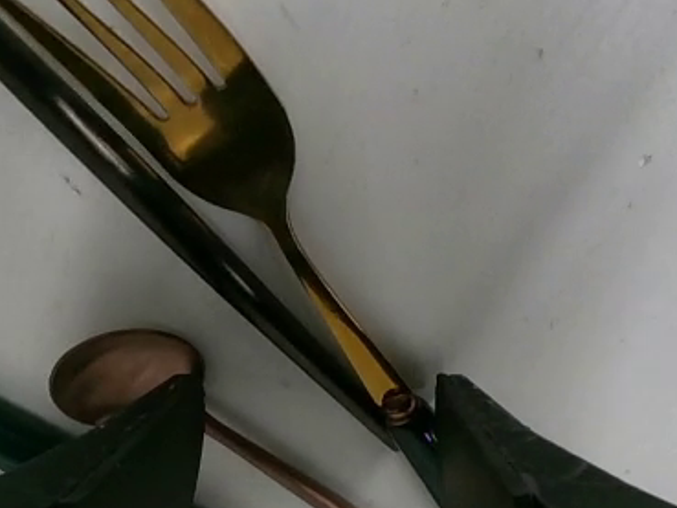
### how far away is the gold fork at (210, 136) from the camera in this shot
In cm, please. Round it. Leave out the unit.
12

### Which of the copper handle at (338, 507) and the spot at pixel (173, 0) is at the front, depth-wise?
spot at pixel (173, 0)

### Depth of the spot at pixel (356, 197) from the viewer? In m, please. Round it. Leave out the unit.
0.13

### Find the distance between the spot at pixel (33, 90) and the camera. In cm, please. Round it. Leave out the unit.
12

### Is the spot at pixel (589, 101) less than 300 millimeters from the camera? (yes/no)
Yes.

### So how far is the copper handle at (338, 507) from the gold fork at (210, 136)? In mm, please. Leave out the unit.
94

